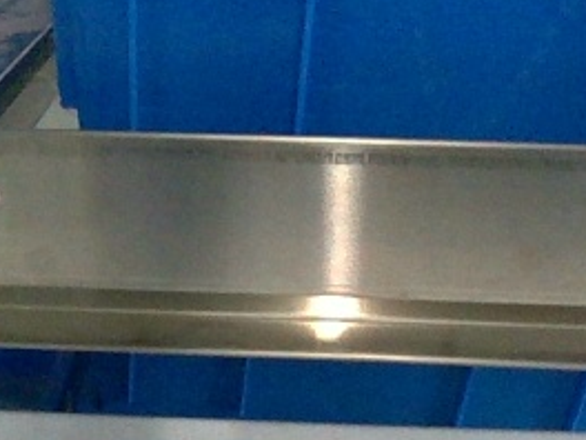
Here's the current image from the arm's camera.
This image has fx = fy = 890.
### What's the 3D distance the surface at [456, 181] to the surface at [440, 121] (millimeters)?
35

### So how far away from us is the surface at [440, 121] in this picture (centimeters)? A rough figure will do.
37

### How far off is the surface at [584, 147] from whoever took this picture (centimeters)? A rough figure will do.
35

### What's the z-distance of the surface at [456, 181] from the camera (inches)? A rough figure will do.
14

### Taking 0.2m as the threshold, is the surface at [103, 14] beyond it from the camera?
Yes.

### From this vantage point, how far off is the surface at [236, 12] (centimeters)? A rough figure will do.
35

